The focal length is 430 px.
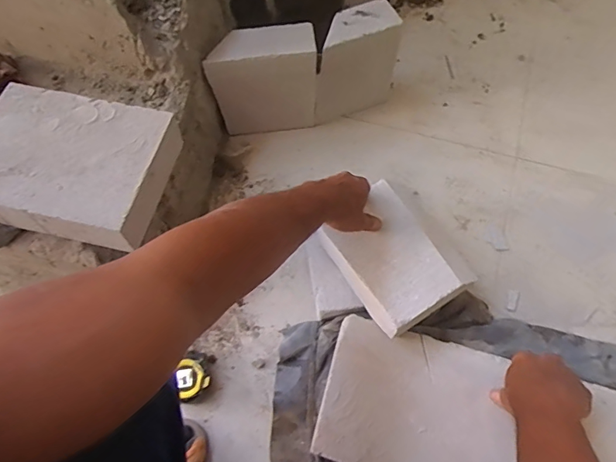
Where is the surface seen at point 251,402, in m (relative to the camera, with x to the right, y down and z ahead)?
(-0.089, 0.270, 0.676)

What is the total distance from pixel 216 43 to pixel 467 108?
20.82 inches

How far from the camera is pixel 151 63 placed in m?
0.709

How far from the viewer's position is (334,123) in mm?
916

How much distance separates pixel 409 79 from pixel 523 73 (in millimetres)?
251

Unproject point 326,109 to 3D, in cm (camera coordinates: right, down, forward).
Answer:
(3.6, -24.8, 87.9)

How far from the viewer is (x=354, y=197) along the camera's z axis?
0.575m

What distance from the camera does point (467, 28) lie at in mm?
1031

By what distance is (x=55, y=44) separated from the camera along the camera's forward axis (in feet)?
2.404

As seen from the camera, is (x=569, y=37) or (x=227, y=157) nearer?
(x=227, y=157)

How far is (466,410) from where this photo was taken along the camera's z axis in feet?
1.956

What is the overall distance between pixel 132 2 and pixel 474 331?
745 millimetres

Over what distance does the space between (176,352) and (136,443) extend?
4.22 inches

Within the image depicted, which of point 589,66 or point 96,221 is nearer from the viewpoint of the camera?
point 96,221

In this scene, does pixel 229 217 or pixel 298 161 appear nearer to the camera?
pixel 229 217

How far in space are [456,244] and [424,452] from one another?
14.07 inches

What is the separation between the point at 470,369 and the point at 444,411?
72 millimetres

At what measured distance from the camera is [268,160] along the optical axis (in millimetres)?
869

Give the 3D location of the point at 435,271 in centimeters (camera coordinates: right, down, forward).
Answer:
(17.7, 5.7, 61.1)

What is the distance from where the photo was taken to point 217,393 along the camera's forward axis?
0.682 m

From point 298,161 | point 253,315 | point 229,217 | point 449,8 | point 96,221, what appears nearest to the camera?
point 229,217

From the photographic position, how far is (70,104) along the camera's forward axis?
0.612 m

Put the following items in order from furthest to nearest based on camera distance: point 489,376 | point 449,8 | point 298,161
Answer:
point 449,8
point 298,161
point 489,376
